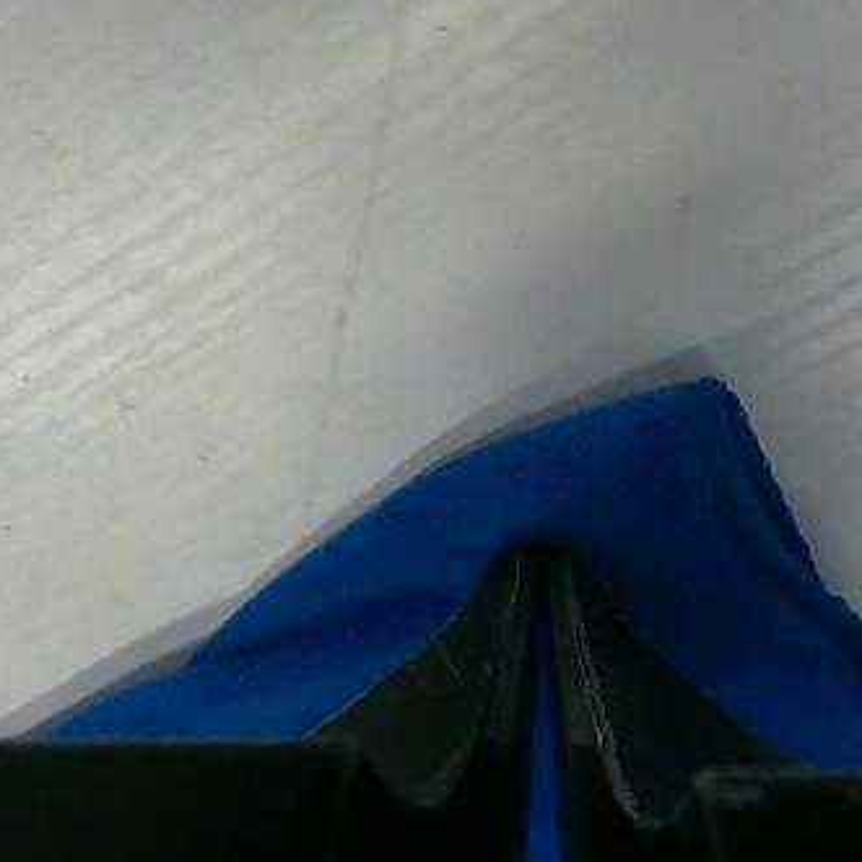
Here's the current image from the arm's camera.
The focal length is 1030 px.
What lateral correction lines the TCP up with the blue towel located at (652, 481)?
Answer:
15 millimetres right
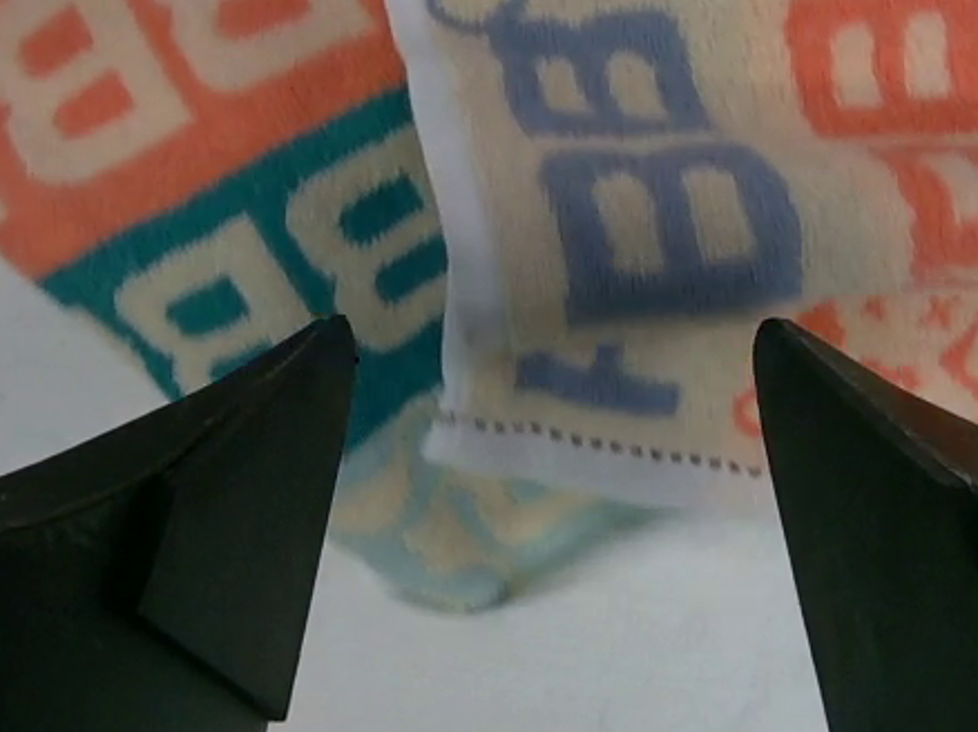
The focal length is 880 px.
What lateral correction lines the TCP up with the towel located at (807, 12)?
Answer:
50 millimetres right
